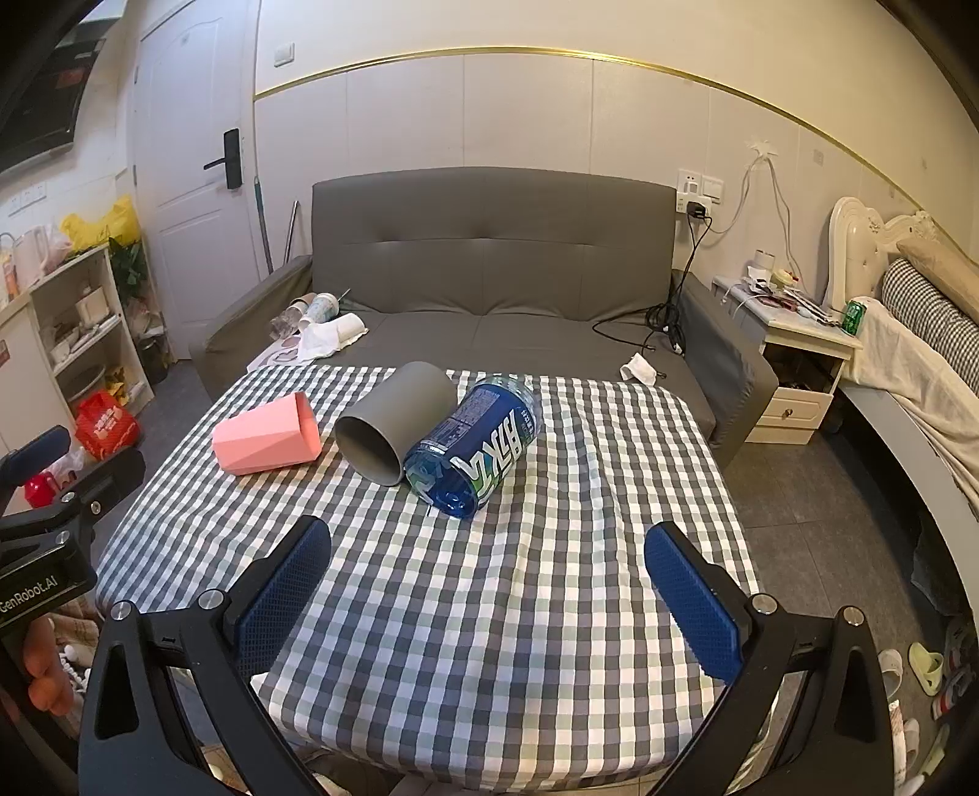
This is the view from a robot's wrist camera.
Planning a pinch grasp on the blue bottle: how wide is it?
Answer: 5.9 centimetres
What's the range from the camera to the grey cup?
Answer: 27.8 centimetres
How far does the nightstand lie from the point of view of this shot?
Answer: 82.3 centimetres
